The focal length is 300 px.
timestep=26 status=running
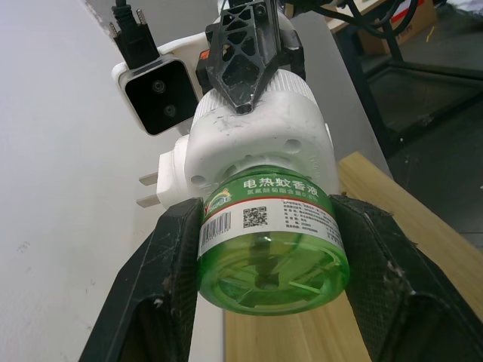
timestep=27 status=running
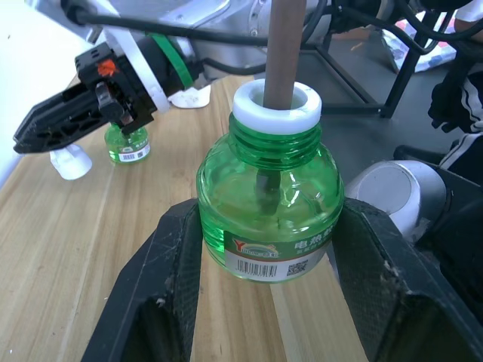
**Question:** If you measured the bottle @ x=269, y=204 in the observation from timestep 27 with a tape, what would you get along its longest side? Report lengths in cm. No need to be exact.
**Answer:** It's 6 cm long.

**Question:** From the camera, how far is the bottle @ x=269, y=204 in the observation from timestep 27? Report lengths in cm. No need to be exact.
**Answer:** That's 8 cm.

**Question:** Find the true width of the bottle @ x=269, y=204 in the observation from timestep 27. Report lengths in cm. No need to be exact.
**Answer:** Roughly 4 cm.

